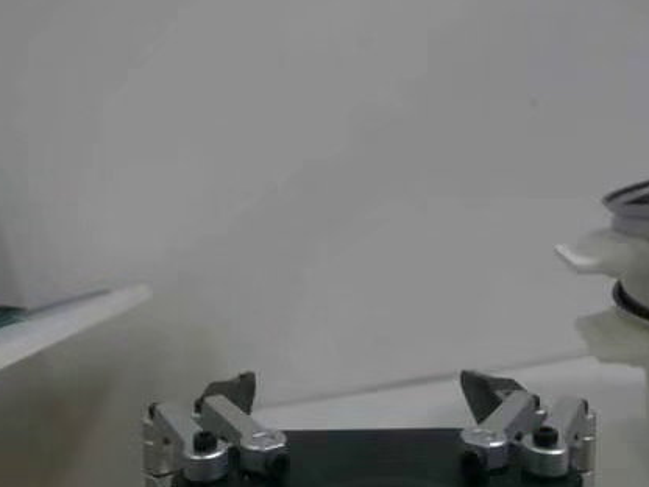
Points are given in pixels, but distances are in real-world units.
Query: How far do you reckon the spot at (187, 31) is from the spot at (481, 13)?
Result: ~14.9 inches
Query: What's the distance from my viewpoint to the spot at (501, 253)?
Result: Looks like 25.6 inches.
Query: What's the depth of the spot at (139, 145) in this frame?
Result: 28.5 inches from the camera.
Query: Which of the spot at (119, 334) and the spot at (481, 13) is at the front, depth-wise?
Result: The spot at (481, 13), it seems.
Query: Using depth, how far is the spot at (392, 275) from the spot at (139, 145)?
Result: I'd say 15.5 inches.
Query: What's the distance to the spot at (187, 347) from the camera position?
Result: The depth is 29.4 inches.
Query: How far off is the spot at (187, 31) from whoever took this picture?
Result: The spot at (187, 31) sits about 27.3 inches away.
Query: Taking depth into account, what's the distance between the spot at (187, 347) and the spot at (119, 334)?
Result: Best guess: 4.3 inches.
